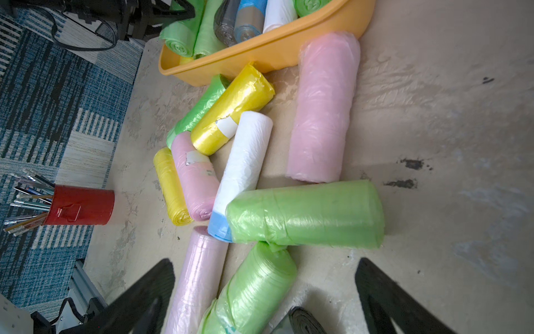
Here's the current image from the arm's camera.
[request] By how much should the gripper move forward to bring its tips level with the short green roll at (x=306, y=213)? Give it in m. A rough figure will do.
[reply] ~0.06 m.
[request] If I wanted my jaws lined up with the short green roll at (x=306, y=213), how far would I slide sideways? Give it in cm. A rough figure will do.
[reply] 3 cm right.
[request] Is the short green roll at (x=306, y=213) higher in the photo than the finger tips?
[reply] Yes.
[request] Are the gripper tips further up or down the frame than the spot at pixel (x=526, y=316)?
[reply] Up.
